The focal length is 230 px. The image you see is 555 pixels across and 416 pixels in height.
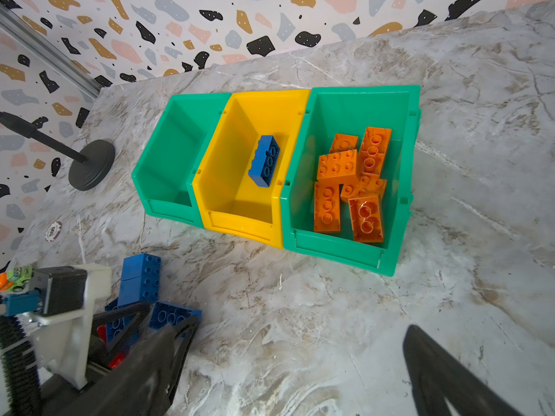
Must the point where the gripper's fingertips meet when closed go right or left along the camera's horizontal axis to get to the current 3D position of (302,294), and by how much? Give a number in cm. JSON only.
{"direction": "right", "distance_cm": 2.6}

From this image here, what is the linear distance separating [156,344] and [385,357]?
0.229 metres

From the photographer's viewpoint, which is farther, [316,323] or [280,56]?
[280,56]

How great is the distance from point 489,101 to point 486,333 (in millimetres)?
255

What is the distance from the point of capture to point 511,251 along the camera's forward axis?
21.9 centimetres

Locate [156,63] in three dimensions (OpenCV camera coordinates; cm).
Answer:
(-28.9, -32.4, 57.2)

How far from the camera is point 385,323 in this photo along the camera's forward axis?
0.238 meters

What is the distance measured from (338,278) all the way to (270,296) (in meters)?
0.088

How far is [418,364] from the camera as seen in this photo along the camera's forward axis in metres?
0.083

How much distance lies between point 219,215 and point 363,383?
0.778 ft

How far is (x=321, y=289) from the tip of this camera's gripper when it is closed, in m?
0.189

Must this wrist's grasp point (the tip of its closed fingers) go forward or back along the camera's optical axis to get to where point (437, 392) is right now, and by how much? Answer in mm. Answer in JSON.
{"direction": "back", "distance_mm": 20}

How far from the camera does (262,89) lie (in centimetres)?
43.6

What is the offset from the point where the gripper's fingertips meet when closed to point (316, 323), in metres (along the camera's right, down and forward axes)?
(0.039, 0.073, 0.167)

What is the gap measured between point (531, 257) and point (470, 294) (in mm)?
65

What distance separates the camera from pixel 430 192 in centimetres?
26.6

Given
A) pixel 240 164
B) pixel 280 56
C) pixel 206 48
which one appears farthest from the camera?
pixel 206 48

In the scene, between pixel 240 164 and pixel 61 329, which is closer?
pixel 61 329

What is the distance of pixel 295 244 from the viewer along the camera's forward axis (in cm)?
26.3

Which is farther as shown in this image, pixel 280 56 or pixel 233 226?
pixel 280 56

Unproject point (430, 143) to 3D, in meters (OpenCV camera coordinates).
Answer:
(0.196, -0.077, 0.287)

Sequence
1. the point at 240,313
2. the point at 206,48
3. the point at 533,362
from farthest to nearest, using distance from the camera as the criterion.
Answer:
the point at 206,48, the point at 240,313, the point at 533,362

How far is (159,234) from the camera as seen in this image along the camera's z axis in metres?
0.400

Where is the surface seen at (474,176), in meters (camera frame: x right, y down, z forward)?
(0.226, -0.034, 0.255)

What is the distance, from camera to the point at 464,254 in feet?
0.764

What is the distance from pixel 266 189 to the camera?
1.147ft

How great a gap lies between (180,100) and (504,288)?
0.469 m
